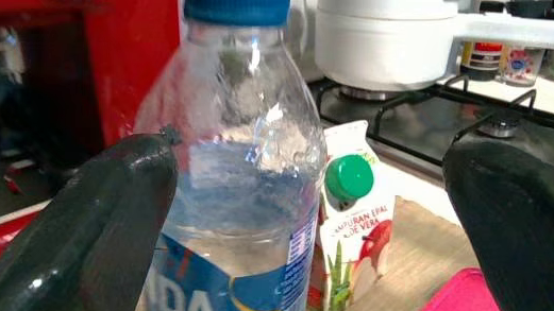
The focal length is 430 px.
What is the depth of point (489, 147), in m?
0.088
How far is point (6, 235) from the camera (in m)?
0.290
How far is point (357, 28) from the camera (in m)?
0.540
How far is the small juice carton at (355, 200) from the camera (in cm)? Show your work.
Real size ≈ 12.1 cm
Endpoints: (345, 310), (364, 121)
Apparent size = √((364 - 345)² + (310 - 121)²) = 190 px
Distance = focal length × real size / apparent size = 430 × 12.1 / 190 = 27.4 cm
